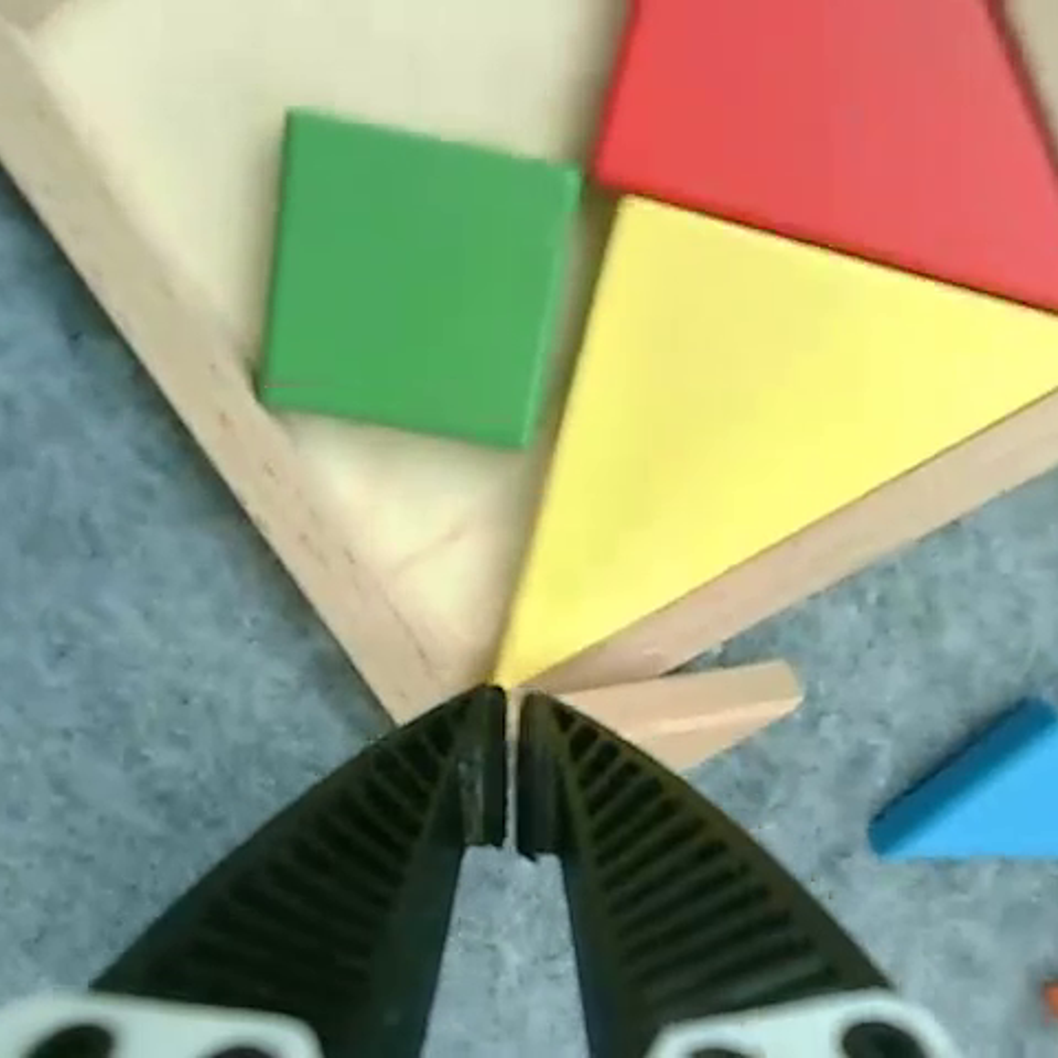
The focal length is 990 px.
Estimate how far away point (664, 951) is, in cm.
8.5
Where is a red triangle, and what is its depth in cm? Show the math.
Location: (871, 131)
Edges: (625, 46), (1057, 164)
Size in pixels = √((1057 - 625)² + (164 - 46)²) = 448 px
Physical size ≈ 5.4 cm
Distance from the camera = focal length × physical size / size in pixels = 990 × 5.4 / 448 = 11.9 cm
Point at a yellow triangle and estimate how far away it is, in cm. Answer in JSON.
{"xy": [763, 375], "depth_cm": 12.6}
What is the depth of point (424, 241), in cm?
11.8
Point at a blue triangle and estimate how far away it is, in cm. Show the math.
Location: (1023, 792)
Edges: (1023, 702), (1023, 856)
Size in pixels = 856 - 702 = 154 px
Physical size ≈ 2.3 cm
Distance from the camera = focal length × physical size / size in pixels = 990 × 2.3 / 154 = 14.8 cm
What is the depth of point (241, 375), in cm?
12.4
